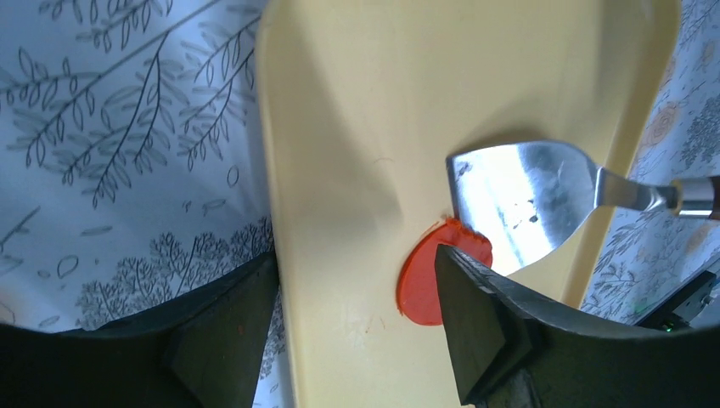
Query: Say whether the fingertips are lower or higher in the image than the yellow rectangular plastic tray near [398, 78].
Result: Lower.
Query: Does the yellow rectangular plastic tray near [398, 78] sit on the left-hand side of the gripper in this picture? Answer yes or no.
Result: No.
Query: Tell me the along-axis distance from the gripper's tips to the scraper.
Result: 45 millimeters.
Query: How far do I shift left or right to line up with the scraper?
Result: 86 millimeters right.
